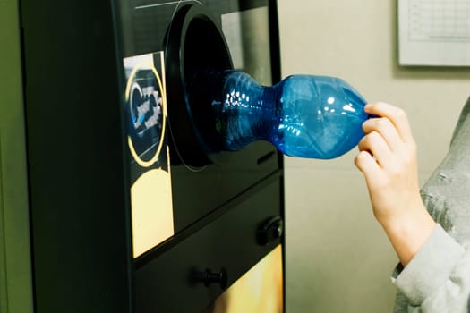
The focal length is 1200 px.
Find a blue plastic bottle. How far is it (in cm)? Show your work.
Location: (287, 114)
Edge pixels: (212, 105), (361, 122)
Size in the image = √((361 − 212)² + (122 − 105)²) = 150 px
Actual size ≈ 17.0 cm
Distance from the camera = focal length × actual size / size in the image = 1200 × 17.0 / 150 = 136.0 cm
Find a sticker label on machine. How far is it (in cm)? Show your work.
Location: (149, 152)
Edge pixels: (143, 55), (152, 247)
Size in the image = √((152 − 143)² + (247 − 55)²) = 192 px
Actual size ≈ 19.7 cm
Distance from the camera = focal length × actual size / size in the image = 1200 × 19.7 / 192 = 123.1 cm
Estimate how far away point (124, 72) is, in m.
1.180
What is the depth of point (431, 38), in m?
1.781
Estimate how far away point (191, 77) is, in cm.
132.1
